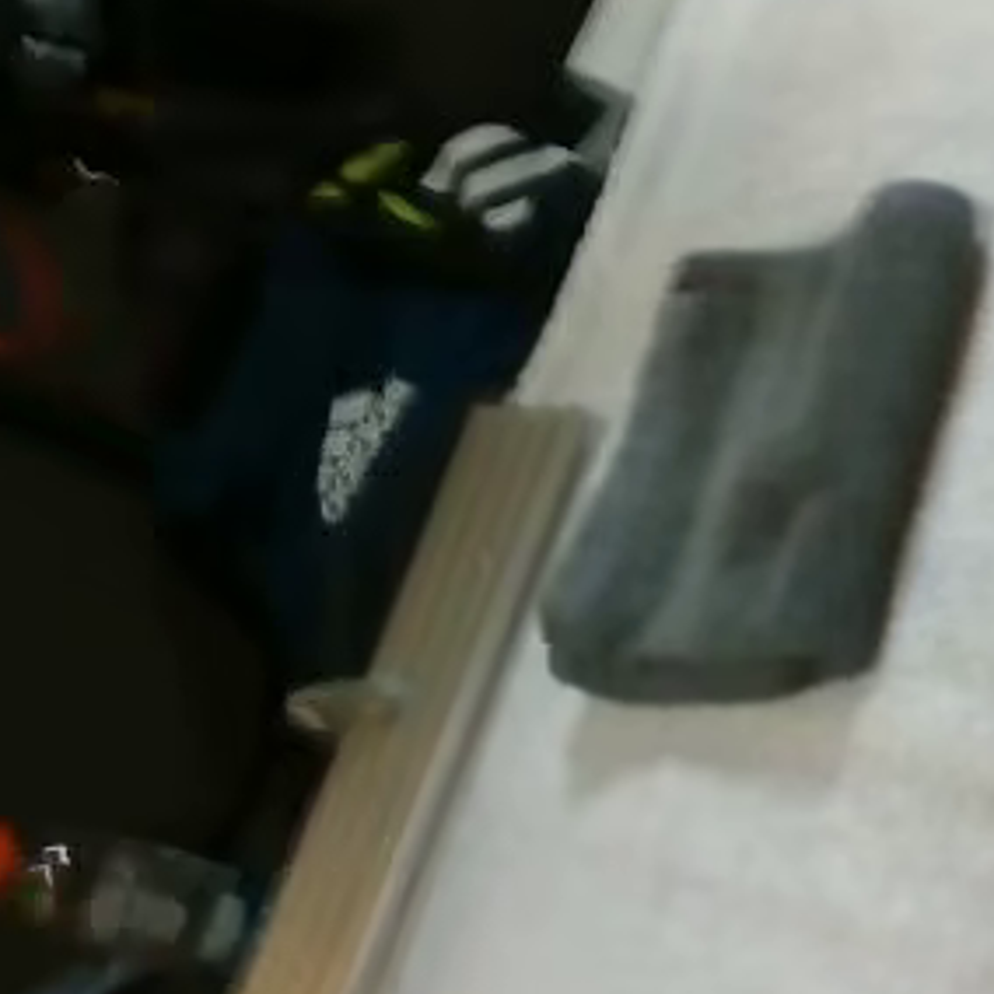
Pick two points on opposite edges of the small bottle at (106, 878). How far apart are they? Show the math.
Real size ≈ 6.8 cm
Edge pixels: (92, 944), (116, 838)
Size in pixels = √((116 − 92)² + (944 − 838)²) = 109 px
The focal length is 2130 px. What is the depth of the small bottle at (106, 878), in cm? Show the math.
Distance = focal length × real size ÷ size in pixels = 2130 × 6.8 ÷ 109 = 132.9 cm
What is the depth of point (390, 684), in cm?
78.8
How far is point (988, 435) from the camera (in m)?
0.597
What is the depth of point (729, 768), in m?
0.634
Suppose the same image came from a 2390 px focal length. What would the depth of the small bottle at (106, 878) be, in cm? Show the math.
Distance = focal length × real size ÷ size in pixels = 2390 × 6.8 ÷ 109 = 149.1 cm
